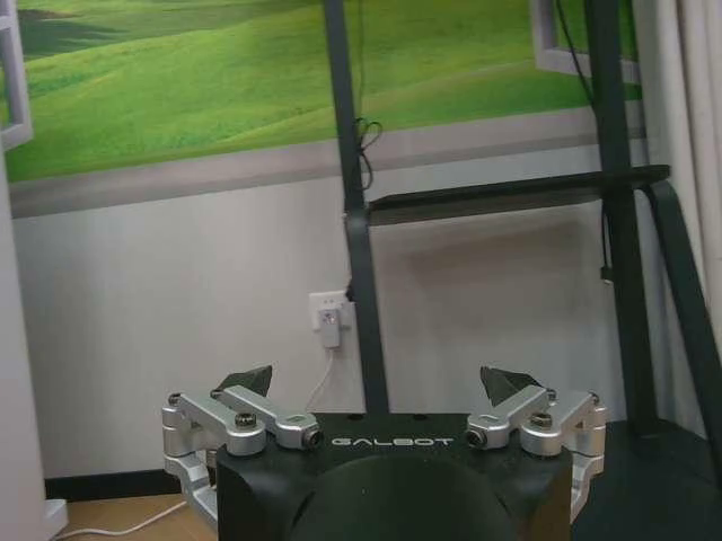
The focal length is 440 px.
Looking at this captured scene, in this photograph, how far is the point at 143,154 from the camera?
101.7 centimetres

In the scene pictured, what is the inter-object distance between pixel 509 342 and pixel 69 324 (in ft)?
3.371

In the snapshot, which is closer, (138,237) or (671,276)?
(671,276)

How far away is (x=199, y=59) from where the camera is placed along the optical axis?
1003 millimetres

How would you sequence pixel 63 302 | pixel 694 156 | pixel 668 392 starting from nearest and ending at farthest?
pixel 694 156, pixel 668 392, pixel 63 302

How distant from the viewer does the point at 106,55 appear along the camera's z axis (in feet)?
3.329

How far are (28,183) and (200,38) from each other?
52.8 centimetres

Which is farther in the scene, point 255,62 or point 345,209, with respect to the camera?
point 255,62

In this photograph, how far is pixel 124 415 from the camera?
1044mm

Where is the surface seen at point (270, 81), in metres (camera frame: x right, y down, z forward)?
(-0.191, -0.439, 0.996)

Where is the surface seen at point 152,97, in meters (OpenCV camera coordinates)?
(-0.465, -0.411, 1.012)

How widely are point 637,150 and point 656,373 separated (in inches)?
19.12

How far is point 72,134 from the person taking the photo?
40.30 inches

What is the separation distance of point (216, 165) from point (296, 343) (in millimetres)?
448

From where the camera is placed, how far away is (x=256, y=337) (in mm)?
1016

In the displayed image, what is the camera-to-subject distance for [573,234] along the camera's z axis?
38.22 inches

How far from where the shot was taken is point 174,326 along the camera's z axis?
1.028 metres

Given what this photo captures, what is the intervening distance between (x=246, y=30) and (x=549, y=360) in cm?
101.3

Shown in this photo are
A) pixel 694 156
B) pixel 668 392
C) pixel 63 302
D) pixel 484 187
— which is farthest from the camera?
pixel 63 302

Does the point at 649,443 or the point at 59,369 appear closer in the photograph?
the point at 649,443

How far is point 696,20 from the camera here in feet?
2.666

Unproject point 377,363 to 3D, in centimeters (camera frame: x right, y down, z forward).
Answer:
(3.6, 14.1, 69.8)

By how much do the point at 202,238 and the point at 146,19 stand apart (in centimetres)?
52.2
